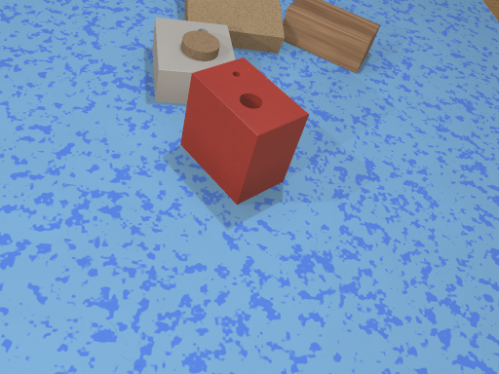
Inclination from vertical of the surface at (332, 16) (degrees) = 90
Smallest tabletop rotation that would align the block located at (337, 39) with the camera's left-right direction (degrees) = 25
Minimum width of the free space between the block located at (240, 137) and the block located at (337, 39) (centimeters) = 17
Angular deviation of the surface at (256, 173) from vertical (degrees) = 0
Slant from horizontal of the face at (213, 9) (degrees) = 14
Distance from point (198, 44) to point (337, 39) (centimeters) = 17
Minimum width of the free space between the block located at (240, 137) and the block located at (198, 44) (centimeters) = 3
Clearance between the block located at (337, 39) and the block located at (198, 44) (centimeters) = 8
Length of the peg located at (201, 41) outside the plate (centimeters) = 1
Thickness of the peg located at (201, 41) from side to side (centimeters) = 3
